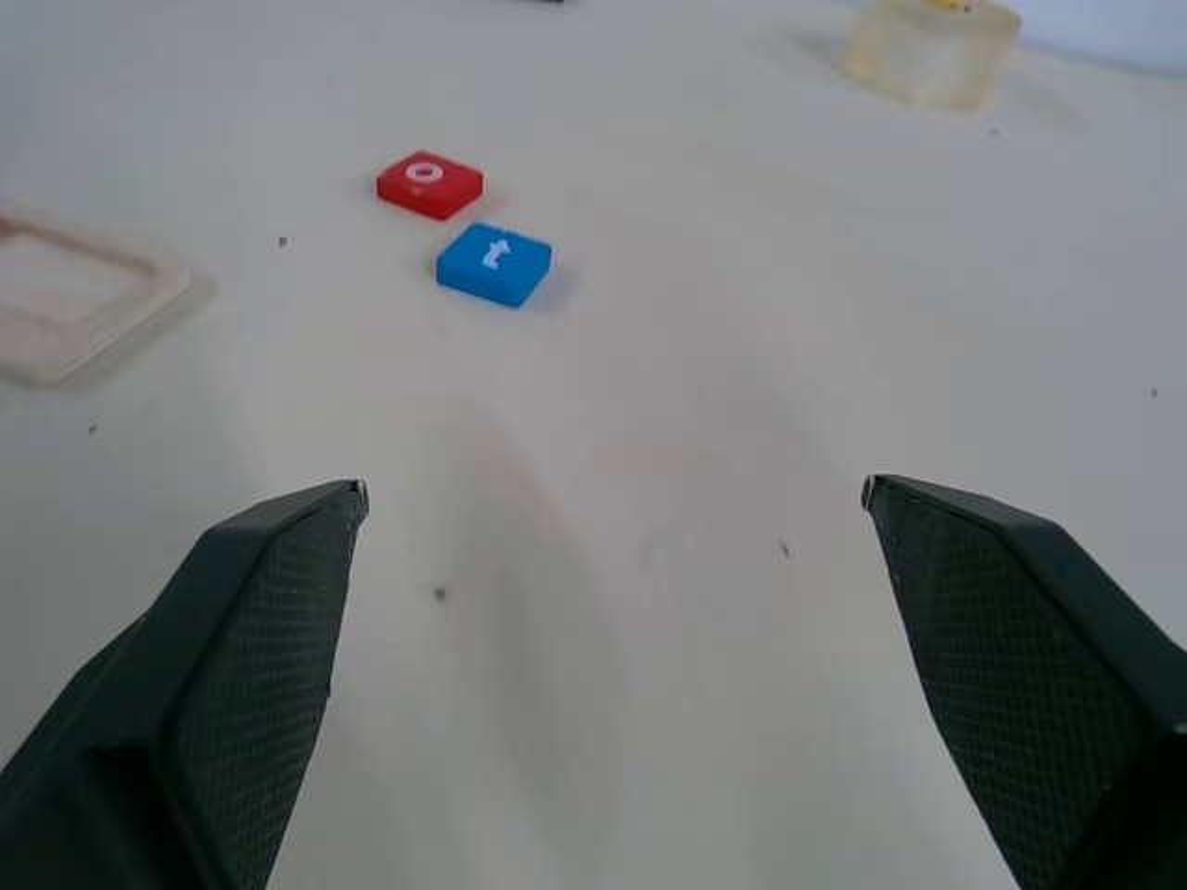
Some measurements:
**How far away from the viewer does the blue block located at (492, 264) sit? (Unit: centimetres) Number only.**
25

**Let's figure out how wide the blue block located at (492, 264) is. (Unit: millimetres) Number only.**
34

